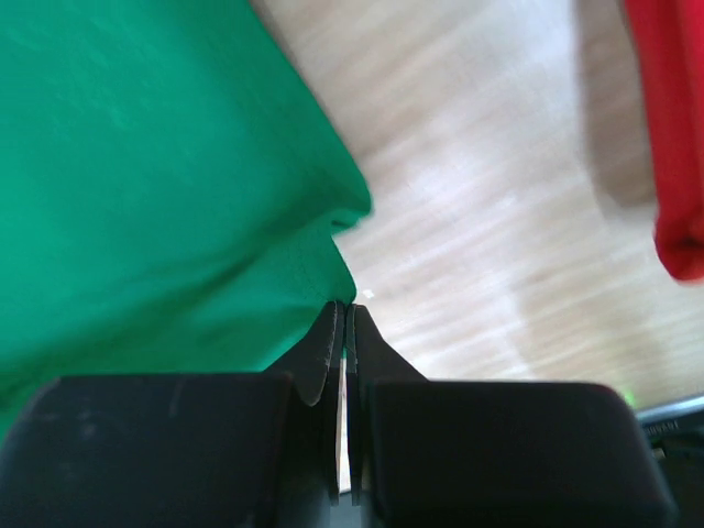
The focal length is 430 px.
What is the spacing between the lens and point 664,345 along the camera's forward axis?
224 millimetres

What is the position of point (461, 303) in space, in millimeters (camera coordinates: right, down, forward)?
(54, 20, 217)

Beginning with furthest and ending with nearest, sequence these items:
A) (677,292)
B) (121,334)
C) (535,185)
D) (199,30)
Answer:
(121,334) > (677,292) > (535,185) > (199,30)

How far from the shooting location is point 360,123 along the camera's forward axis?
16.7 cm

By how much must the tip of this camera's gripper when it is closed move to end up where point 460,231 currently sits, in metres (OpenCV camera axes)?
(0.050, -0.032, 0.043)

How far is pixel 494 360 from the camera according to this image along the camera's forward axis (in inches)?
9.42

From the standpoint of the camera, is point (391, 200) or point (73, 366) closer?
point (391, 200)

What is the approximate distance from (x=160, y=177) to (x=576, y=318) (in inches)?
8.26

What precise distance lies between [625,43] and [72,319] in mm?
288

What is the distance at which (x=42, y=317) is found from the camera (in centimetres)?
23.9

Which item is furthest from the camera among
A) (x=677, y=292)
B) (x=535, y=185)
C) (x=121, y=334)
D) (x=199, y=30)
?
(x=121, y=334)

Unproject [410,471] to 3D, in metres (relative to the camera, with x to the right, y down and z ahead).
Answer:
(0.004, 0.015, 0.031)

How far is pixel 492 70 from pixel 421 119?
0.097 feet

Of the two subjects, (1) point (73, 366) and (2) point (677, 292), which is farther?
(1) point (73, 366)

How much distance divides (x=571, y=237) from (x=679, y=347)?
99 mm

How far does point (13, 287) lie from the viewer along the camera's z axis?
22.8cm

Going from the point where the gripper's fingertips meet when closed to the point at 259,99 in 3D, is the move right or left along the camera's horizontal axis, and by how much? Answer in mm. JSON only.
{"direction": "left", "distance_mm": 33}

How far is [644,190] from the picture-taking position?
0.573 ft

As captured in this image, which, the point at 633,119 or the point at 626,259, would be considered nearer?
the point at 633,119

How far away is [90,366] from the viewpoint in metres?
0.256

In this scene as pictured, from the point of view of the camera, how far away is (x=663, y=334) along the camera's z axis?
220mm

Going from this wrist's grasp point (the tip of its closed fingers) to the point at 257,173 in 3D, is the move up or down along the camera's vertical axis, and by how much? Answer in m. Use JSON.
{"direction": "up", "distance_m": 0.056}

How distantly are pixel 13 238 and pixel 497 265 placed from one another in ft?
0.773

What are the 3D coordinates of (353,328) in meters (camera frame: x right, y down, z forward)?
(0.000, 0.018, 0.116)

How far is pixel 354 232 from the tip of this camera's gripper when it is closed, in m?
0.057

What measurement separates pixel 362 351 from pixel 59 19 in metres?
0.160

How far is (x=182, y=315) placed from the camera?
0.756 feet
